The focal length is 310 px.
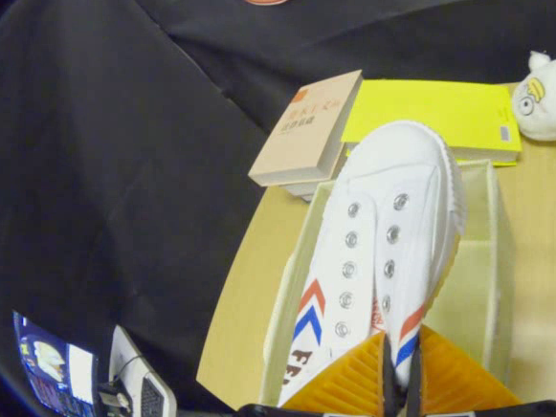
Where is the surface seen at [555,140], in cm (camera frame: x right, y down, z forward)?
(39.5, -12.3, 30.6)

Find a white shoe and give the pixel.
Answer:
[379,254]

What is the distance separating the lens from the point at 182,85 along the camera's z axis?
2.578 feet

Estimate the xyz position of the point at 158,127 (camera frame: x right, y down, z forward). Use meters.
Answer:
(-0.348, -0.235, 0.769)

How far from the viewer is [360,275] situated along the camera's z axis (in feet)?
0.491

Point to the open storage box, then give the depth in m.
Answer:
[494, 254], 0.173 m

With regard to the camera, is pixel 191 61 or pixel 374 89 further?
pixel 191 61

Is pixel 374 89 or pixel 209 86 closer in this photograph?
pixel 374 89

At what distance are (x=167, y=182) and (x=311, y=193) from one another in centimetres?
47.0

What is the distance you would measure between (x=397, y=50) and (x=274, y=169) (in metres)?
0.406

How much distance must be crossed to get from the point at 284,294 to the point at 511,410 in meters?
0.243

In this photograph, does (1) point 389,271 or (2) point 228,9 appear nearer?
(1) point 389,271

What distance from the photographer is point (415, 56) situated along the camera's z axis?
0.540 m

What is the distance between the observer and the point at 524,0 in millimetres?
292

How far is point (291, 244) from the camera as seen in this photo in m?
0.537

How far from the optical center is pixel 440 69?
53.5cm

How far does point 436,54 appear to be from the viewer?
51.0 cm

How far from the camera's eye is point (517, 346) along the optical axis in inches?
8.54

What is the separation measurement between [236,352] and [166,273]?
0.403 metres
